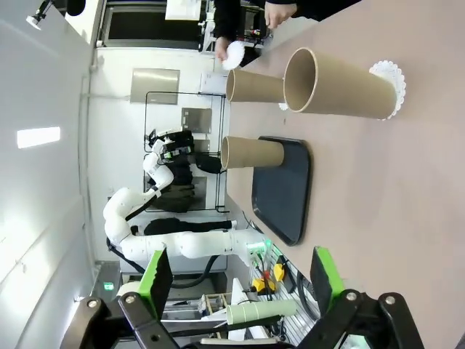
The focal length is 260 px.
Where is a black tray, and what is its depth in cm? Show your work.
Location: (281, 187)
Opposite edges: (275, 233), (286, 139)
Apparent span = sqrt((286 - 275)^2 + (233 - 139)^2) = 95 px
Physical span ≈ 26.5 cm
Distance = focal length * physical span / apparent span = 260 * 26.5 / 95 = 72.5 cm
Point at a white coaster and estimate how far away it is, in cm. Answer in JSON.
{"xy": [385, 69], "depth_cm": 34.0}
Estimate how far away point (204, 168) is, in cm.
426.0
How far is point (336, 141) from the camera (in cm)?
48.0
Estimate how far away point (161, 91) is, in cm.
402.5
